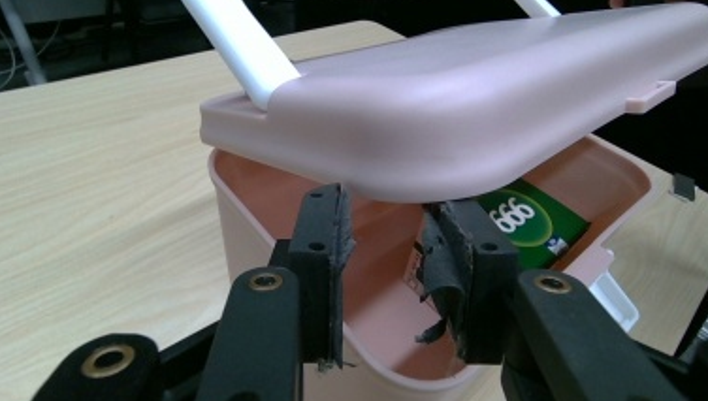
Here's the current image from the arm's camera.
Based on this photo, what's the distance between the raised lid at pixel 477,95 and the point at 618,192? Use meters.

around 0.209 m

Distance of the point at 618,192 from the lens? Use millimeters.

around 254 mm

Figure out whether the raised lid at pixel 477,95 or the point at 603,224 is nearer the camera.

the raised lid at pixel 477,95

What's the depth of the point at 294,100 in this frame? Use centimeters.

around 13.2 cm

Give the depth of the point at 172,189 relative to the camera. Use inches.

around 14.2 in

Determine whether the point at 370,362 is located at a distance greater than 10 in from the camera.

no

